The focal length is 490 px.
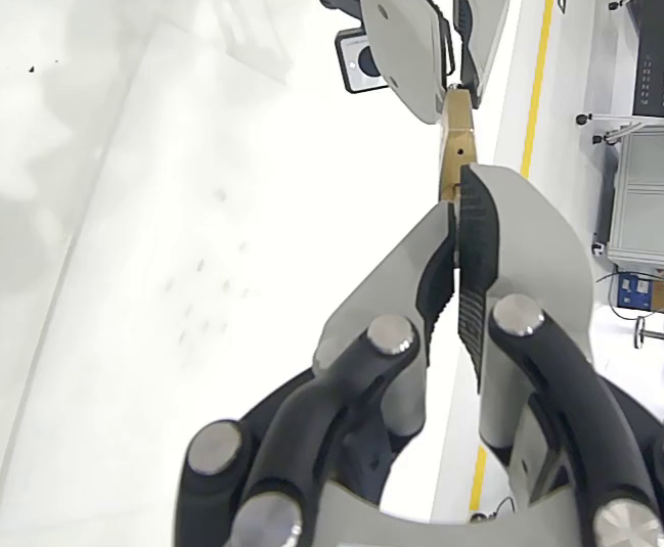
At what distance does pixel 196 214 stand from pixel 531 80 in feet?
6.746

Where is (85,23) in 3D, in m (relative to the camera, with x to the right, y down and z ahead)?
(-0.143, -0.144, 0.283)

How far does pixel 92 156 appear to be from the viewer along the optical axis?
0.299m

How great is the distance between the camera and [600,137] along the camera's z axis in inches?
99.86

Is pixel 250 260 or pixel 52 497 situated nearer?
pixel 52 497

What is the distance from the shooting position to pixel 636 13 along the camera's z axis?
279.1 cm

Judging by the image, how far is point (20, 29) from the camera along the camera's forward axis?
0.869 ft

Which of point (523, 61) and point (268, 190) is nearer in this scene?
point (268, 190)

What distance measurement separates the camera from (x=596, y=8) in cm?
239.1

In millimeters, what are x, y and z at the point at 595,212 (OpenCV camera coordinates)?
(1550, -351, 2636)

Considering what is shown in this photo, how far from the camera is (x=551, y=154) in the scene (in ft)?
7.071

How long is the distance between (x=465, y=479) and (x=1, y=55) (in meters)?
2.007

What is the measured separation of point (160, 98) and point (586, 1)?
9.294ft

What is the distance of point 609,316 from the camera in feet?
9.987

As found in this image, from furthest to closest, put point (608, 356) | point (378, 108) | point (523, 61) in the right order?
1. point (608, 356)
2. point (523, 61)
3. point (378, 108)

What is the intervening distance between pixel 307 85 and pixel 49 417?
278 mm

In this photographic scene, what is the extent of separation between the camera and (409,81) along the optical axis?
0.168 meters

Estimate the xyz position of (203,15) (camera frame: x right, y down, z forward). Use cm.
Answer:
(-8.9, -17.4, 32.3)

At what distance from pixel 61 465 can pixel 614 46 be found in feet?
11.006

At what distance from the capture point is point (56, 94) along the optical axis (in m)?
0.282

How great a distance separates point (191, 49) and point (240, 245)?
0.139m

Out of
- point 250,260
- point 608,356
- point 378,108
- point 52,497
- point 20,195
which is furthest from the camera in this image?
point 608,356
